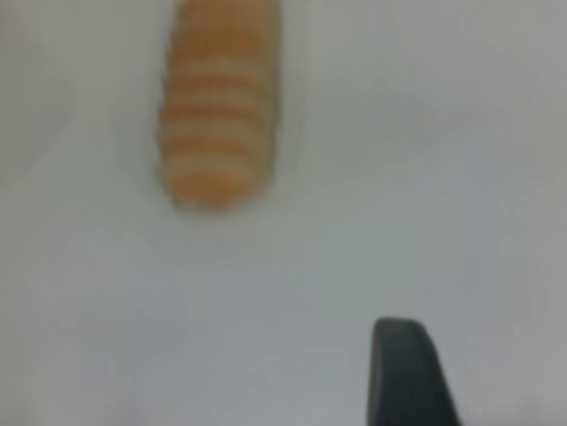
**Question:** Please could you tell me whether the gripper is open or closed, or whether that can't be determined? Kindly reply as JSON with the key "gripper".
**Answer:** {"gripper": "can't be determined"}

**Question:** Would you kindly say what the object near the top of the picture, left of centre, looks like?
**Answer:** It looks like a blurry, toy-like piece of bread with orange-brown and pale stripes.

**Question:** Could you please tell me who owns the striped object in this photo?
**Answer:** The photo can't show that.

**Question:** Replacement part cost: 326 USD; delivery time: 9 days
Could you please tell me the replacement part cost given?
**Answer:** 326 USD

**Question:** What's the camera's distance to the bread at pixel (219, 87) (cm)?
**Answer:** The bread at pixel (219, 87) is at a depth of 40.7 centimetres.

